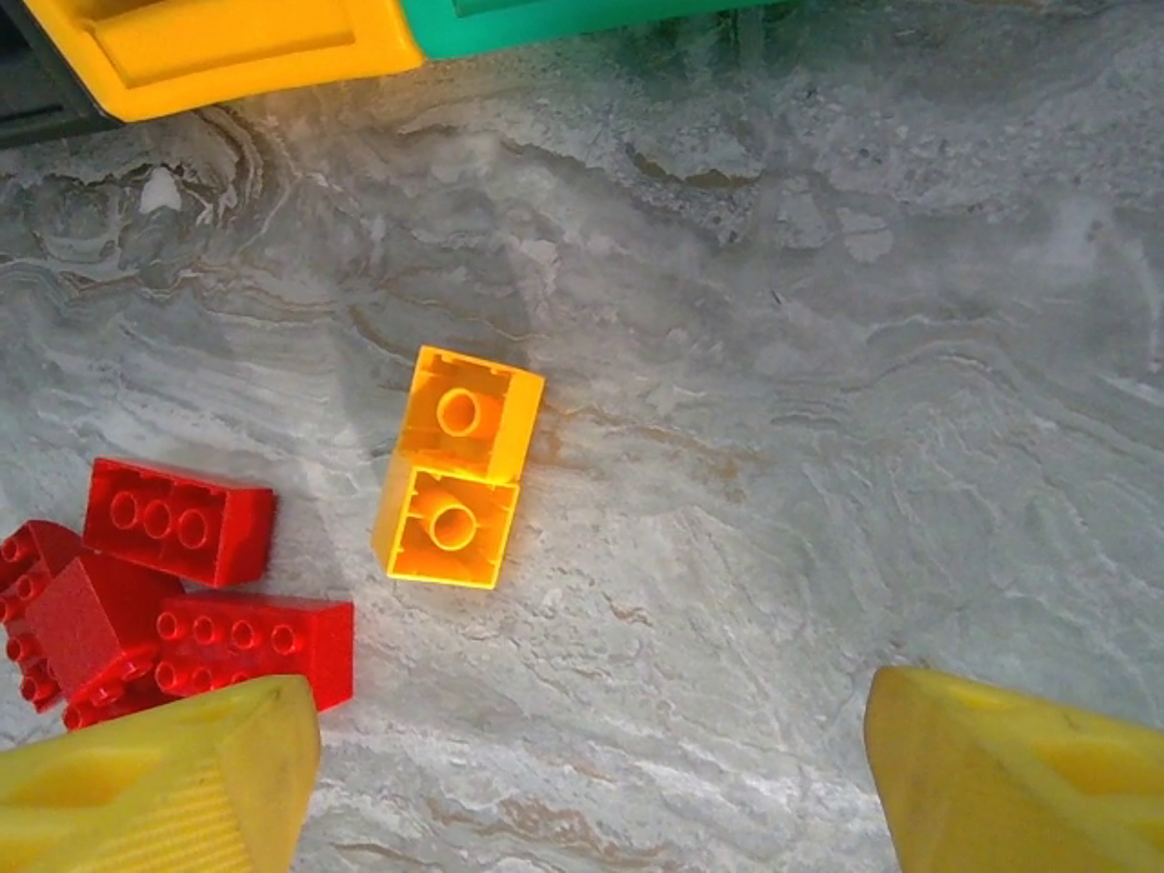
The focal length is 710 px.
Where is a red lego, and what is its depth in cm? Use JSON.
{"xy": [171, 519], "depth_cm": 23.3}
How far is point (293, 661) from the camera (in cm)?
21.5
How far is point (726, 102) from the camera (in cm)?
19.7
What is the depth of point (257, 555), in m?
0.237
